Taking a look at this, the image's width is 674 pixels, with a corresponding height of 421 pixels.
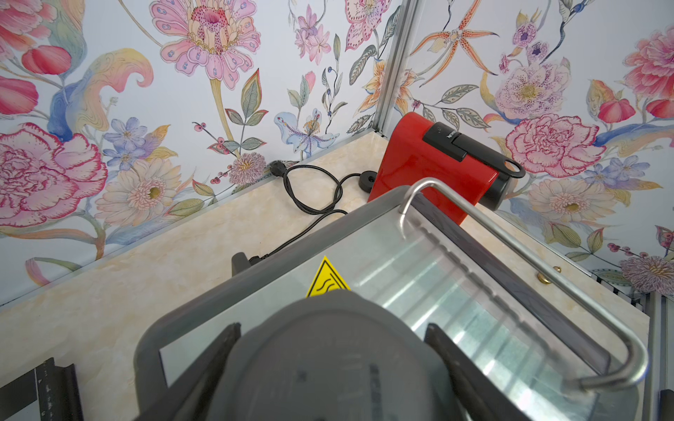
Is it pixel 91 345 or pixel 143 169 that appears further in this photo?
pixel 143 169

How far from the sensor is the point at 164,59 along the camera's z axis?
0.326m

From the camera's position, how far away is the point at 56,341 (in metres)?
0.321

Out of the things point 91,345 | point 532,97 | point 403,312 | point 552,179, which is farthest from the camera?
point 552,179

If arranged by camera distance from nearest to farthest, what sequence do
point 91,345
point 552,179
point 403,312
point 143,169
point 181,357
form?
point 181,357 → point 403,312 → point 91,345 → point 143,169 → point 552,179

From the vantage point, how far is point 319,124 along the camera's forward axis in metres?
0.620

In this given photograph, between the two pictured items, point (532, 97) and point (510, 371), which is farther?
point (532, 97)

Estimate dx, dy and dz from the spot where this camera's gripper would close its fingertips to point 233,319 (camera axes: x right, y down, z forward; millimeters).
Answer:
(-50, 3, 22)

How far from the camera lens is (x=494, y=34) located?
1.655 feet

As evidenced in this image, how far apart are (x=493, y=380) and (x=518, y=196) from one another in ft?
2.242

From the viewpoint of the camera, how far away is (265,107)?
0.482 metres

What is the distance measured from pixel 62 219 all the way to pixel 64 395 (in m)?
0.220

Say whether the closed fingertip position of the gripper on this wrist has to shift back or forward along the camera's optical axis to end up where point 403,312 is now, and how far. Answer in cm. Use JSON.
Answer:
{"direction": "forward", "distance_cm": 3.4}

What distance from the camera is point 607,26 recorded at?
0.396m

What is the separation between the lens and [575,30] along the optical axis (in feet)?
1.388

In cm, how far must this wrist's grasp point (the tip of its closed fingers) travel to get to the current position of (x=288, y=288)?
4.3

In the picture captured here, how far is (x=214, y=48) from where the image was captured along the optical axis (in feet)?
1.186

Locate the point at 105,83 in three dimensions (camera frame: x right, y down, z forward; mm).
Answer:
(-291, -145, 300)

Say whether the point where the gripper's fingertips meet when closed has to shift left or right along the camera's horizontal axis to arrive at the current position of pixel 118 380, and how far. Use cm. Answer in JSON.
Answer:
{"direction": "left", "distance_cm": 27.7}

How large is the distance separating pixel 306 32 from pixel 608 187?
66.7 centimetres

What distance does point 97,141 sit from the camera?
0.325 meters

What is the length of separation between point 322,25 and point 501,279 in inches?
20.07

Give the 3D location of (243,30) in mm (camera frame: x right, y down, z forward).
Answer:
(-144, -261, 376)

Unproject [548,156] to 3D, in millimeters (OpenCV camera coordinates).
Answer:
(477, -102, 525)

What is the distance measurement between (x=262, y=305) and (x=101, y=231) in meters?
0.447

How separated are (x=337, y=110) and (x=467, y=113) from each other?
336 millimetres
